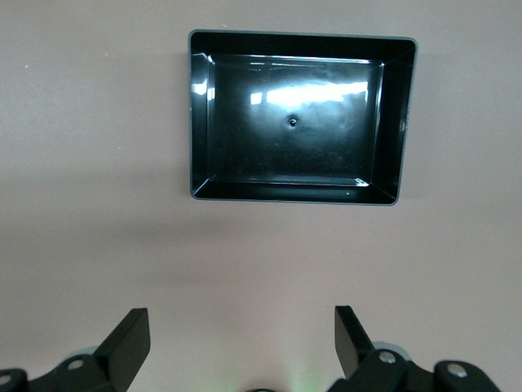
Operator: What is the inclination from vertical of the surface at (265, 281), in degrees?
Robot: 90 degrees.
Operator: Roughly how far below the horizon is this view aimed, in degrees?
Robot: 77 degrees.
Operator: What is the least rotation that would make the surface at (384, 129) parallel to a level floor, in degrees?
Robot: 83 degrees.
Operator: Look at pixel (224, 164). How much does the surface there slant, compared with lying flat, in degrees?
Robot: 0 degrees.
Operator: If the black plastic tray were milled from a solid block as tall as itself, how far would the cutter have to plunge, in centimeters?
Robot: 8.1 centimetres.
